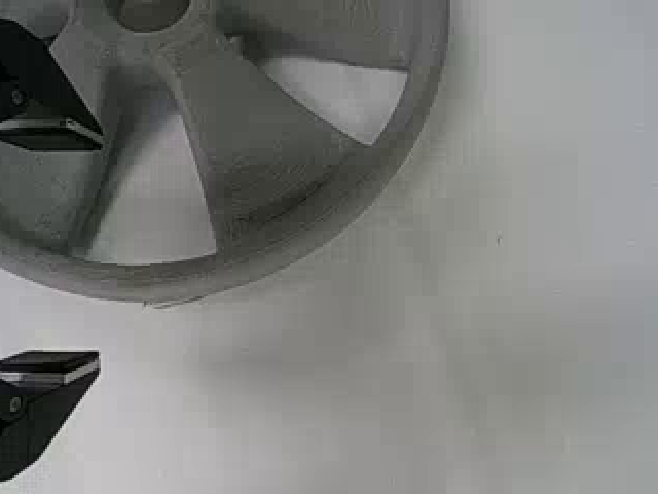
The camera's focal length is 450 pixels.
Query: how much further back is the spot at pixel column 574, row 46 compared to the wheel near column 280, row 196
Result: Approx. 4.7 centimeters.
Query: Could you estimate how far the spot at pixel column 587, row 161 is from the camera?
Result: Approx. 25.5 centimeters.
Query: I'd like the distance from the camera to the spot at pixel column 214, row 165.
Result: Approx. 21.7 centimeters.
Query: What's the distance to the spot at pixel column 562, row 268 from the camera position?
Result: Approx. 24.4 centimeters.
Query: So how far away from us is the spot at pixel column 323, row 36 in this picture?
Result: Approx. 24.1 centimeters.
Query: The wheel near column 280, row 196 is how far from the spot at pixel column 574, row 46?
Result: Approx. 19.4 centimeters.
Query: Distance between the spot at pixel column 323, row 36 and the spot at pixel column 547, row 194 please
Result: Approx. 14.9 centimeters.
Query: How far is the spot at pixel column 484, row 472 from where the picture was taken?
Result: Approx. 22.5 centimeters.
